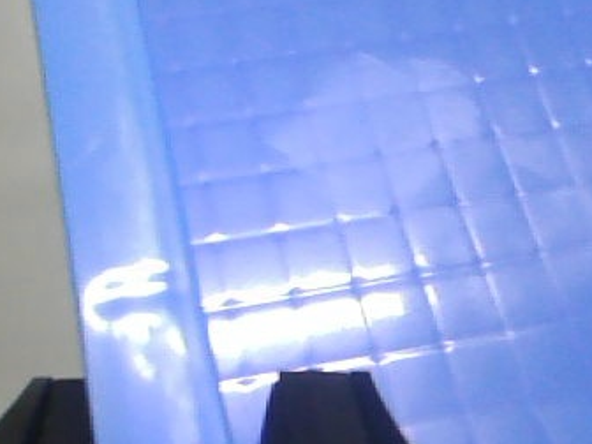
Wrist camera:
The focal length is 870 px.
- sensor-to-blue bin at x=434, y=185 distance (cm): 29
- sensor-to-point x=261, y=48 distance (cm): 30
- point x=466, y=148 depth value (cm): 30
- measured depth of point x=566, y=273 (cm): 29
